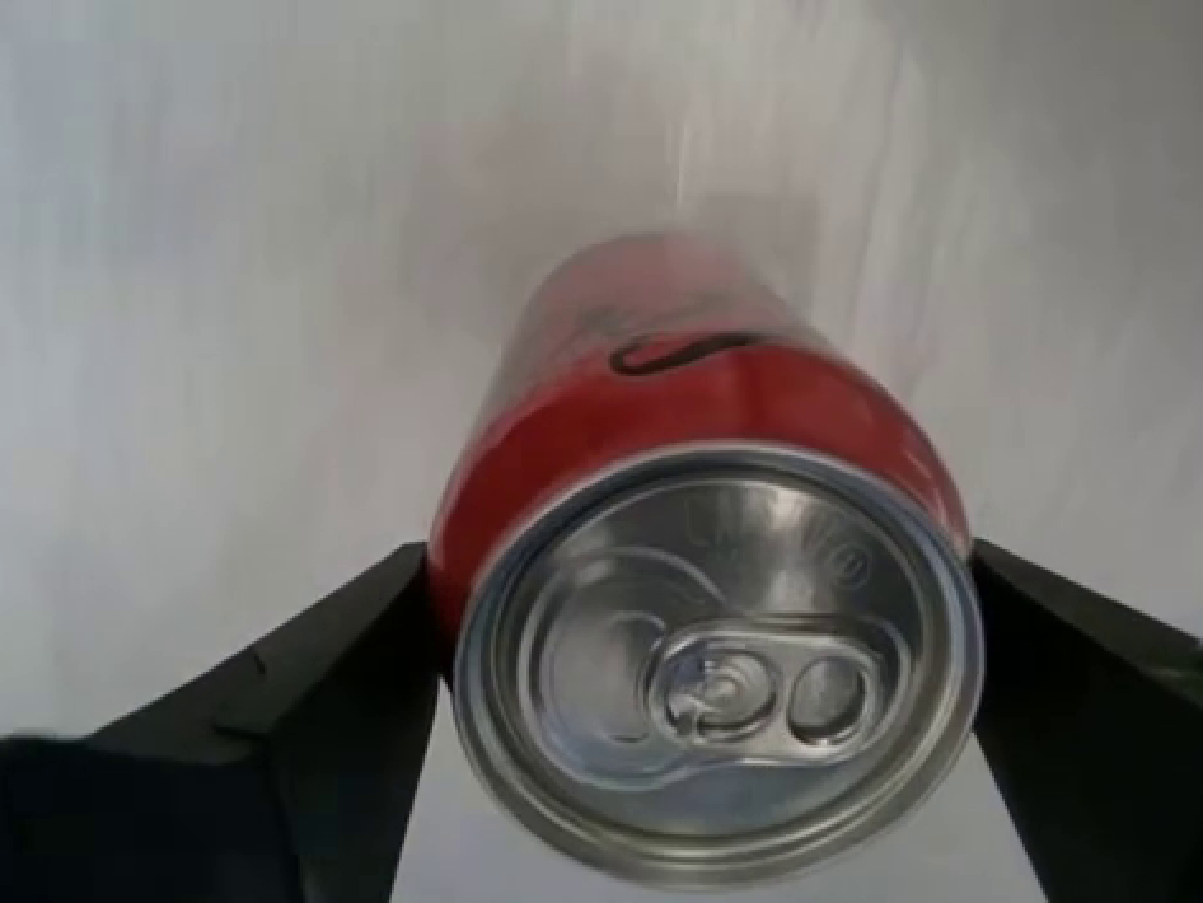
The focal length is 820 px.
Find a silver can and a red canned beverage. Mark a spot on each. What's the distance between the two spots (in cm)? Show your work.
Silver can: at (721, 657), depth ≈ 8.3 cm
Red canned beverage: at (705, 588), depth ≈ 8.2 cm
Difference across the image ≈ 0.7 cm
Depth difference = 8.3 - 8.2 = 0.1 cm
Distance = √(difference across the image² + depth difference²) = √(0.7² + 0.1²) = 0.7 cm
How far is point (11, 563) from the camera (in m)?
0.21
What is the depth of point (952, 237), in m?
0.19
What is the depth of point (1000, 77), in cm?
17.9
